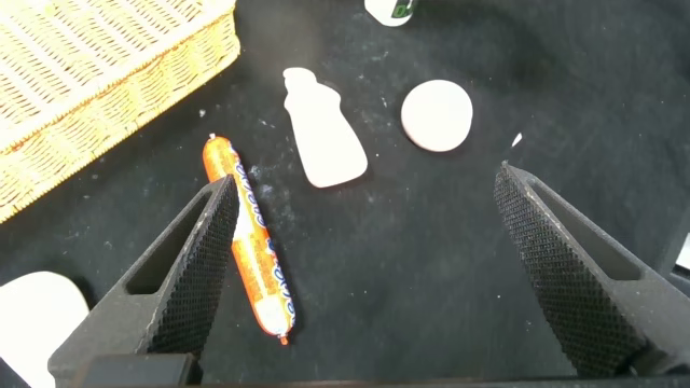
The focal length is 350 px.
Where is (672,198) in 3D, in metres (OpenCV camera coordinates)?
(0.365, 0.007, 0.377)

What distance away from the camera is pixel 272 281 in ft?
0.831

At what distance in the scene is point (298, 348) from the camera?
0.262 m

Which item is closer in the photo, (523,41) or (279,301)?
(279,301)

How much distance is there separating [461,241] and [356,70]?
20.3 cm

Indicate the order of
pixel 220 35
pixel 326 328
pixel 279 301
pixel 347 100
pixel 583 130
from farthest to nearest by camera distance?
pixel 583 130, pixel 347 100, pixel 220 35, pixel 326 328, pixel 279 301

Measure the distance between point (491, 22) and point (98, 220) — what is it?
469mm

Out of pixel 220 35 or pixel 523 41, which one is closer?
pixel 220 35

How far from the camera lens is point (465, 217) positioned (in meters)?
0.325

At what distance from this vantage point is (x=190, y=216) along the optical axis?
0.095 metres

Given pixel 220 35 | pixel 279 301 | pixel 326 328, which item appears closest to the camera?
pixel 279 301

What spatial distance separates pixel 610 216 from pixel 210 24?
1.390ft

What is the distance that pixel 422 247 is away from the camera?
307 mm

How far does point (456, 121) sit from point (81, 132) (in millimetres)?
313

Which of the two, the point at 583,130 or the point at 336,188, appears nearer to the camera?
the point at 336,188

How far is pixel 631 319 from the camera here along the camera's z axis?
0.067 m

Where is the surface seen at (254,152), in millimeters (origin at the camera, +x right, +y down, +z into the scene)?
(-75, -36, 314)

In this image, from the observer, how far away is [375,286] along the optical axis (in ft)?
0.947

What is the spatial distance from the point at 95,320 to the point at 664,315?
11.1 cm

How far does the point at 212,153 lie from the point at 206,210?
20.1cm

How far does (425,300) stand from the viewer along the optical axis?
0.957 ft

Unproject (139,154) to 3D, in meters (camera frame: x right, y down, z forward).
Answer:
(-0.170, -0.033, 0.296)

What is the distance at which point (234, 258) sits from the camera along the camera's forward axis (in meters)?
0.278
